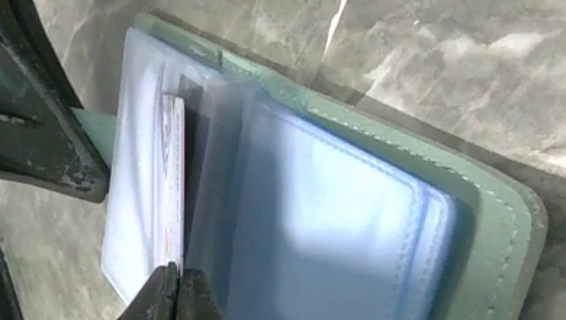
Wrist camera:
the spot at pixel (517, 164) depth from viewpoint (cm):
11
further back: the spot at pixel (266, 57) or the spot at pixel (328, 316):
spot at pixel (266, 57)
foreground pick, the spot at pixel (243, 157) vs the spot at pixel (380, 39):
spot at pixel (380, 39)
